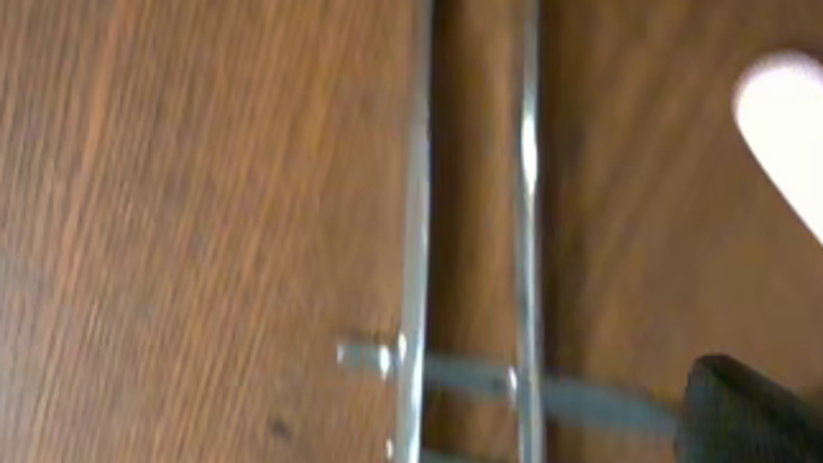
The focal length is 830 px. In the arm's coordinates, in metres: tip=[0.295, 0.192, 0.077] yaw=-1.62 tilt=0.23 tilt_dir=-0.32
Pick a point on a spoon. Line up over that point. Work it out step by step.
Spoon: pixel (793, 113)
Where the gripper would land: (293, 167)
Gap right in the image ≈ 0.113 m
Gap up in the image ≈ 0.012 m
Image right, in the arm's axes = (cos(yaw), sin(yaw)) = (cos(-1.62), sin(-1.62)) = (-0.049, -0.999)
Image up, in the arm's axes = (-sin(yaw), cos(yaw)) = (0.999, -0.049)
Move = gap right · image right + gap up · image up = 0.113 · (-0.049, -0.999) + 0.012 · (0.999, -0.049) = (0.006, -0.113) m
New position = tip + move = (0.295, 0.192) + (0.006, -0.113) = (0.301, 0.079) m
Distance to move = √(0.006² + (-0.113)²) = 0.113 m
Lined up already (within 0.02 m)? 0.113 ≥ 0.02, so no
